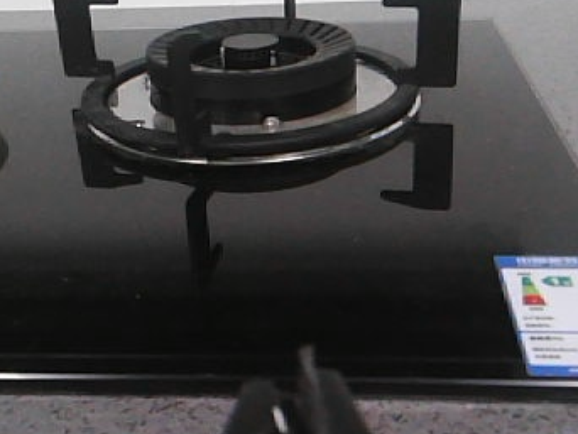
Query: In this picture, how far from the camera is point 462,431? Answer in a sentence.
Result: The z-distance from the camera to point 462,431 is 22.2 centimetres.
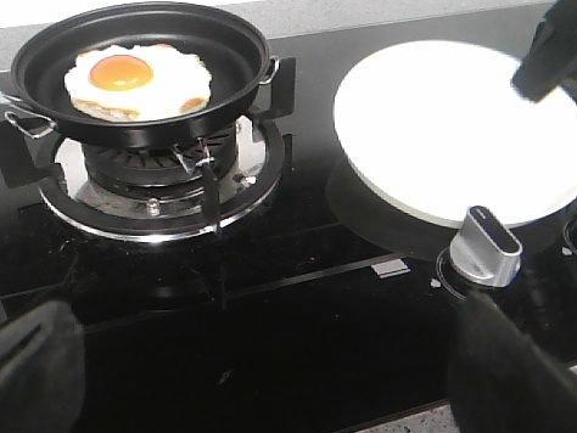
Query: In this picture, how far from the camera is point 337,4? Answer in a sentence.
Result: The z-distance from the camera to point 337,4 is 67.1 centimetres.
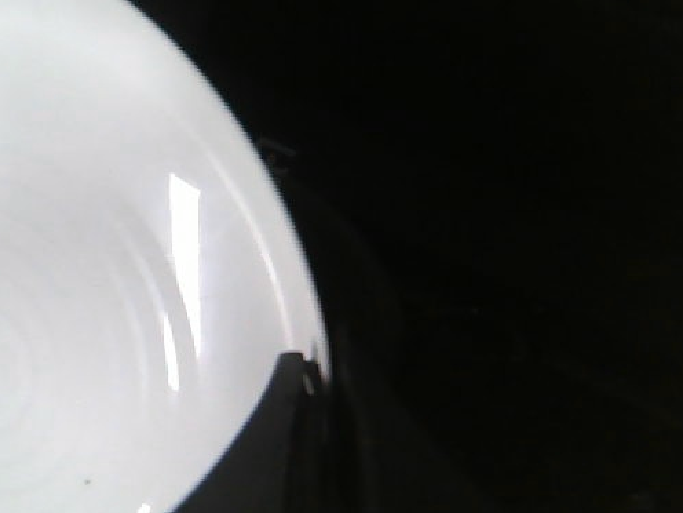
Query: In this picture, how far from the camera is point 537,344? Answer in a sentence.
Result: The z-distance from the camera to point 537,344 is 18.5 centimetres.
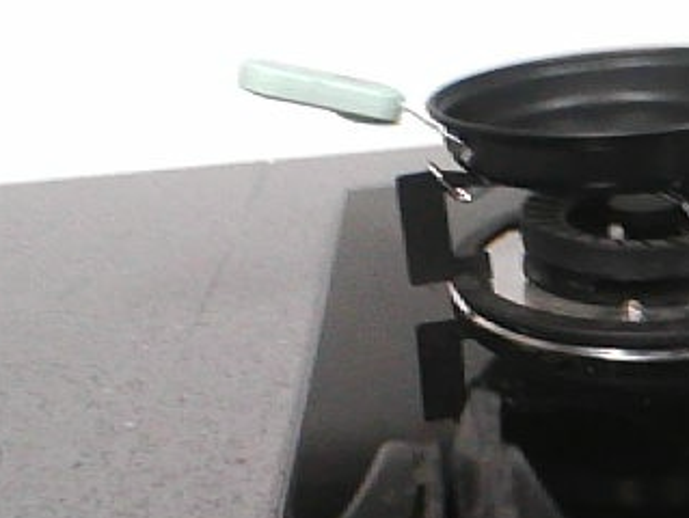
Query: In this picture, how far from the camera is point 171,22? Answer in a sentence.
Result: The z-distance from the camera to point 171,22 is 71.1 centimetres.
